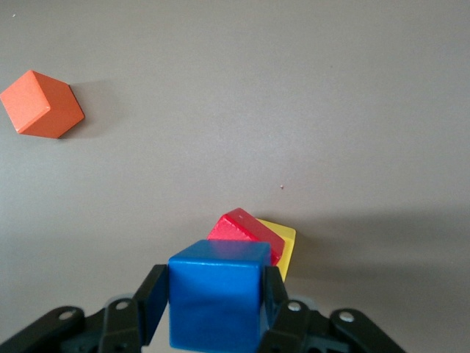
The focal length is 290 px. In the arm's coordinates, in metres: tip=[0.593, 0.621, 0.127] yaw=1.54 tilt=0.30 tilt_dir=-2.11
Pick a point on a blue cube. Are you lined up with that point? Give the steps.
Blue cube: pixel (218, 301)
Where the gripper would land: (218, 281)
Error right in the image ~ 0.008 m
Error up in the image ~ -0.002 m
Image right, in the arm's axes = (cos(yaw), sin(yaw)) = (cos(1.54), sin(1.54)) = (0.031, 1.000)
Image up, in the arm's axes = (-sin(yaw), cos(yaw)) = (-1.000, 0.031)
Move = error right * image right + error up * image up = 0.008 * (0.031, 1.000) + (-0.002) * (-1.000, 0.031) = (0.002, 0.008) m
Target = tip + move = (0.593, 0.621) + (0.002, 0.008) = (0.595, 0.629) m
Length of the move = sqrt(0.002**2 + 0.008**2) = 0.008 m
Lined up (within 0.02 m)? 0.008 < 0.02, so yes
